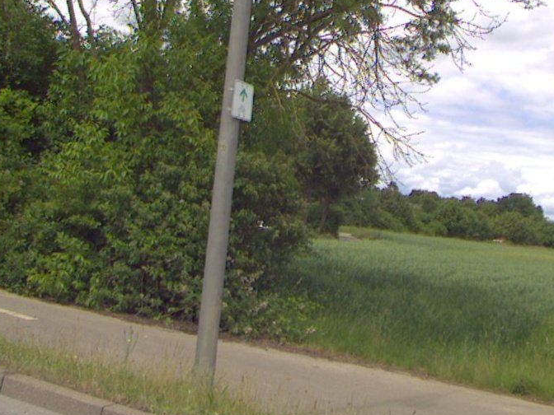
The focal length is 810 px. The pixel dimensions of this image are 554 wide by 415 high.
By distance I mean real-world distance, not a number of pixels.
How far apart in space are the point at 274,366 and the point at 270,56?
8198mm

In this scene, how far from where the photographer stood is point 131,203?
526 inches

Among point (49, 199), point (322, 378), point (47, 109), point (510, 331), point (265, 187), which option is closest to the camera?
point (322, 378)

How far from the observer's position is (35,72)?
17.4 m

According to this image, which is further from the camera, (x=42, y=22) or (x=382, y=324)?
(x=42, y=22)

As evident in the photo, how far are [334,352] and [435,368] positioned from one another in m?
1.52

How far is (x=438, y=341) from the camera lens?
15436mm

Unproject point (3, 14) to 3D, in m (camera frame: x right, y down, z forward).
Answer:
(-5.94, -4.03, 17.75)

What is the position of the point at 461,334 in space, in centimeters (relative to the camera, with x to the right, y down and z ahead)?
(368, 246, 1625)

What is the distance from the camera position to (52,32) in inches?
770

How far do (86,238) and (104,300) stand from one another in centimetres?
157

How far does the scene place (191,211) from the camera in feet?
43.4

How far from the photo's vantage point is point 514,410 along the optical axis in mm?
10148

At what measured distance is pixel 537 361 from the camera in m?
14.1

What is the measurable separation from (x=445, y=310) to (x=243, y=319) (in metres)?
8.55

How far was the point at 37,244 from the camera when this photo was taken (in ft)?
45.0

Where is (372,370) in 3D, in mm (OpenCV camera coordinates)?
(1359, 2244, 11560)

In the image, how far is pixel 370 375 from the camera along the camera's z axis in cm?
1111

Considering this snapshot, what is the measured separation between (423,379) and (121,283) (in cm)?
512

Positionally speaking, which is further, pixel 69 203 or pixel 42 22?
pixel 42 22

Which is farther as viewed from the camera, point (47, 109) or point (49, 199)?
point (47, 109)

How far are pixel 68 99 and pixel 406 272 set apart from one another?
15102mm

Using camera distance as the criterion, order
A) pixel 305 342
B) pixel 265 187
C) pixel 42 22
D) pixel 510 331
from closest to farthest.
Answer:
pixel 305 342 < pixel 265 187 < pixel 510 331 < pixel 42 22
